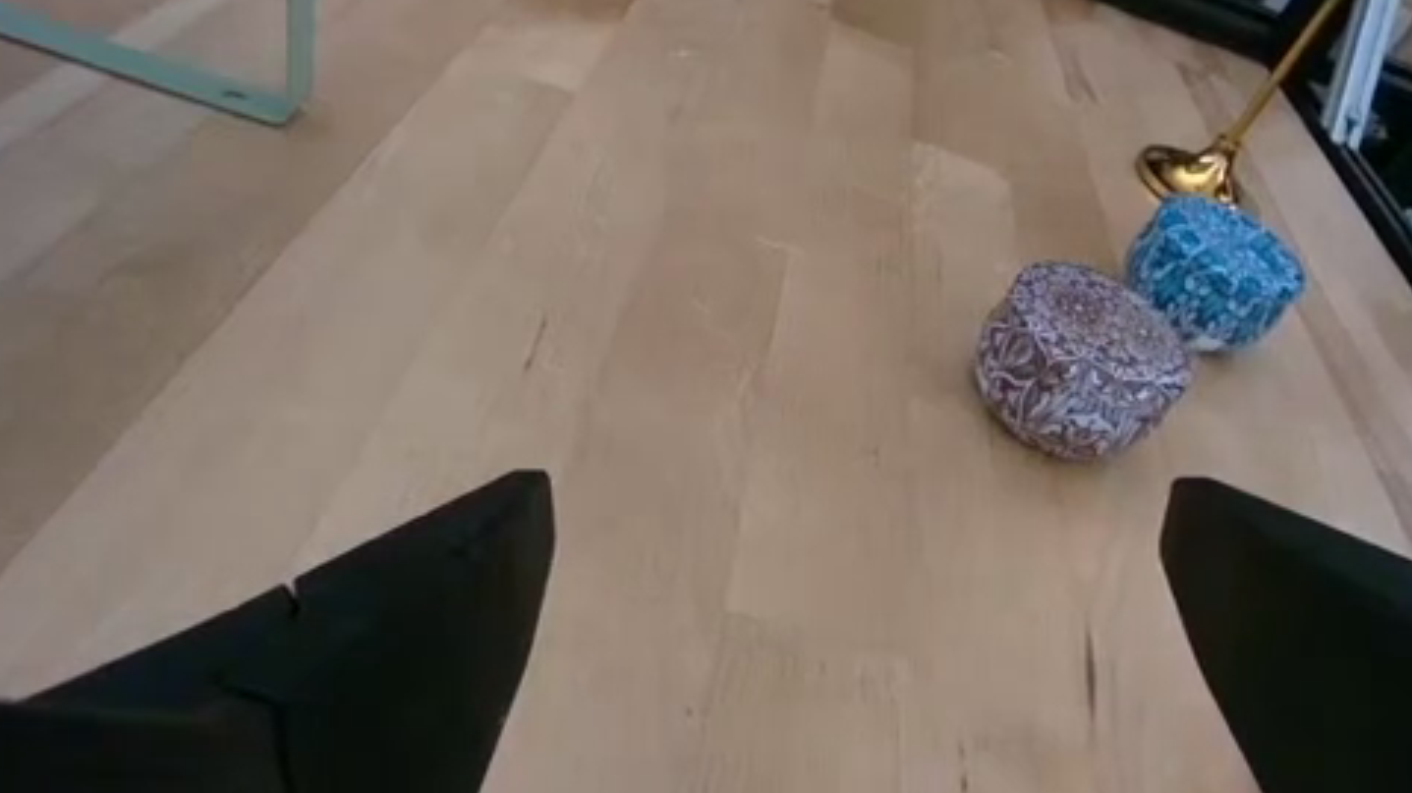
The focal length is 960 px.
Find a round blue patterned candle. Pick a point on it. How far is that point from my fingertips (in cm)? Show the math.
Where the fingertips would meet: at (854, 515), depth ≈ 11.0 cm
Round blue patterned candle: at (1213, 266), depth ≈ 36.7 cm
Forward = object depth − fingertip depth = 36.7 − 11.0 = 25.7 cm
Right of the fingertips ≈ 16.2 cm
Down from the fingertips ≈ -5.1 cm
Straight-line distance = √(forward² + right² + down²) = √(25.7² + 16.2² + (-5.1)²) = 30.8 cm
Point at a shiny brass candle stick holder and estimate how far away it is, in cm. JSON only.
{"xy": [1180, 172], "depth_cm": 49.1}
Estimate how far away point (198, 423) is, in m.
0.223
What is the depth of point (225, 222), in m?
0.271
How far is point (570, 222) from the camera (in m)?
0.319
